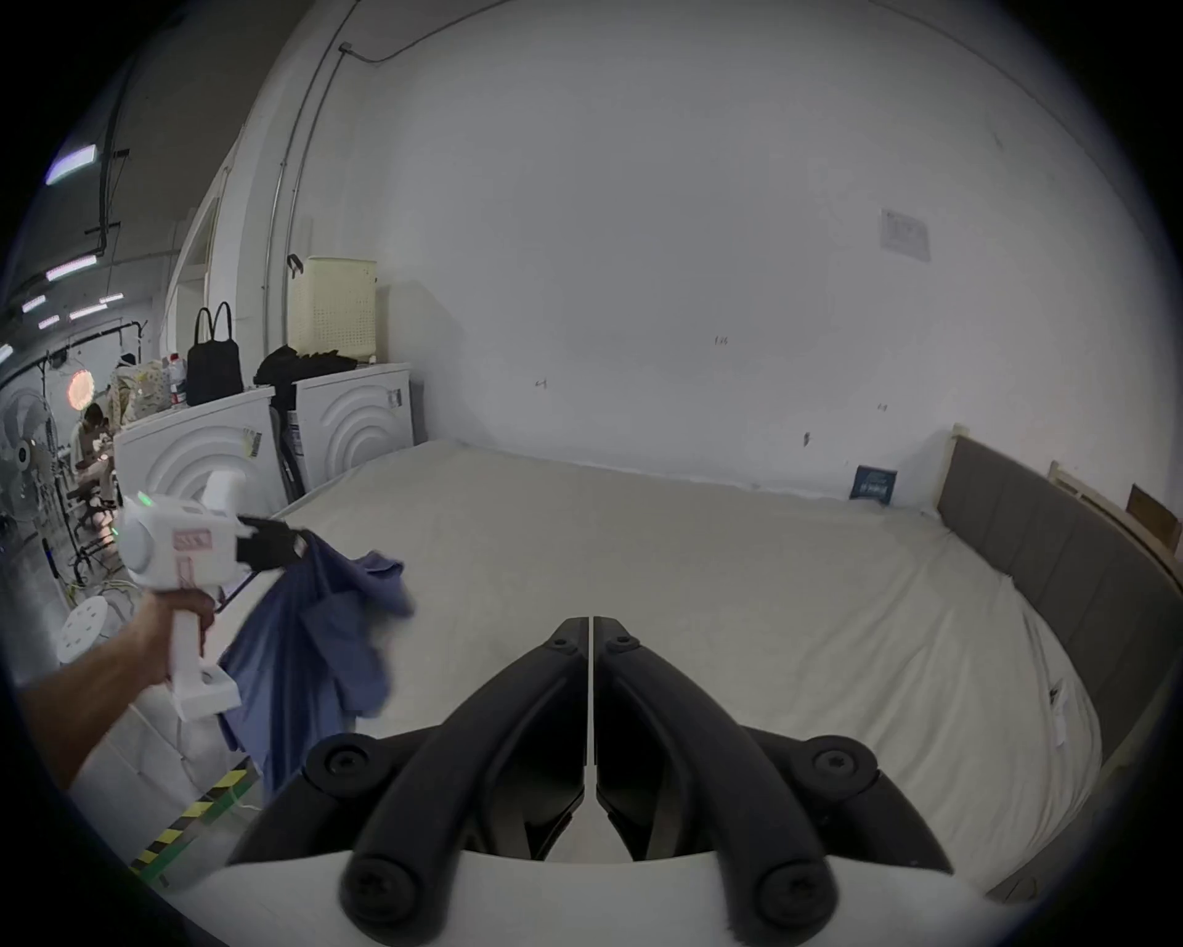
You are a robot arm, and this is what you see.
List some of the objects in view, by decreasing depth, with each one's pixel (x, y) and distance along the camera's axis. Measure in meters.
- beige plastic basket: [331, 303], 1.077 m
- white washing machine: [344, 421], 1.057 m
- dark blue box: [877, 484], 0.992 m

